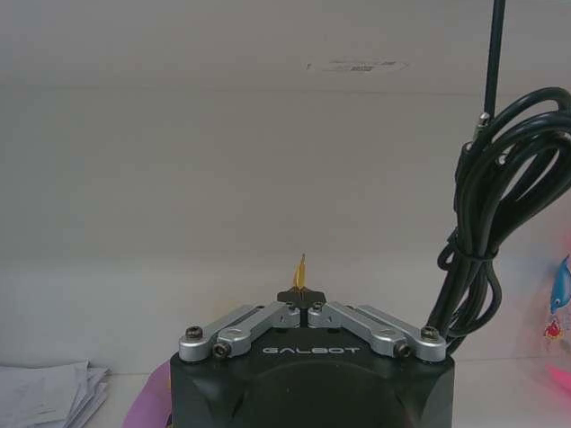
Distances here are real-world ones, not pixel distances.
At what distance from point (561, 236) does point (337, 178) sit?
0.29 metres

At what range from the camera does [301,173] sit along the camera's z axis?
1.278ft

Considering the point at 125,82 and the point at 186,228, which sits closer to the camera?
the point at 125,82

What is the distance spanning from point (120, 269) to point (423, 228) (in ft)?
1.15

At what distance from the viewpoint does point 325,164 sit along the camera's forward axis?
39.0 centimetres

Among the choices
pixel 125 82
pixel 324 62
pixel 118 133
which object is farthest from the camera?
pixel 118 133

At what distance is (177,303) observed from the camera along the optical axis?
16.06 inches

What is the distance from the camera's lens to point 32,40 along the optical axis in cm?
20.2

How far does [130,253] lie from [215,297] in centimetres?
10.8

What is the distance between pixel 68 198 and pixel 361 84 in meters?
0.33

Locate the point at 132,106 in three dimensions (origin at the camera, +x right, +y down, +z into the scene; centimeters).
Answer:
(-15.8, -11.1, 36.2)

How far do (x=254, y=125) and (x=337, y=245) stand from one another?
0.539 ft

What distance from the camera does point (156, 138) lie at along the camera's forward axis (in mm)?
371

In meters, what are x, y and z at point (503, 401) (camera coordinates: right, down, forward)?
(0.237, 0.204, 0.379)

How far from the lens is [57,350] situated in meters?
0.41

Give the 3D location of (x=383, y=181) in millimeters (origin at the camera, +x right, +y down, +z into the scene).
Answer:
(111, -37, 398)

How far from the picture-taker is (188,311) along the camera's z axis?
0.41 metres

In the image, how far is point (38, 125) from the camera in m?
0.36

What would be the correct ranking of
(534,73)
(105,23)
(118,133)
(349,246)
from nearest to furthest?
1. (105,23)
2. (534,73)
3. (118,133)
4. (349,246)

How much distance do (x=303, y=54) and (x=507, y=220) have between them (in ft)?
0.53

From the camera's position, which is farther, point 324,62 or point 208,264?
point 208,264

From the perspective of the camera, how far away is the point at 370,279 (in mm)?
420

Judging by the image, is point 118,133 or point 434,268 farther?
point 434,268
